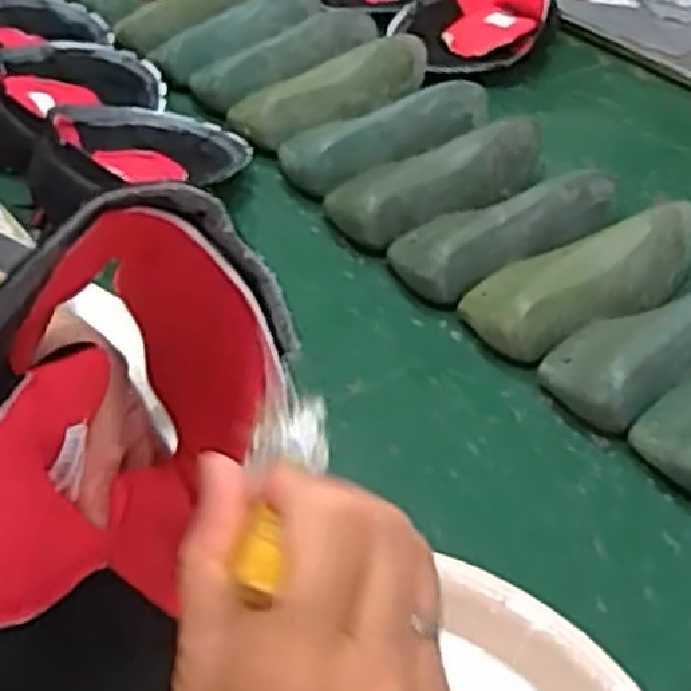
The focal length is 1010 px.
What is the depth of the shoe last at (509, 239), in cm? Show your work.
Edges: (402, 284), (606, 175)
Physical size: about 21.5 cm
Size in the image = sqrt((606 - 402)^2 + (284 - 175)^2) = 231 px
Distance from the camera = focal length * physical size / size in the image = 1010 * 21.5 / 231 = 94.0 cm
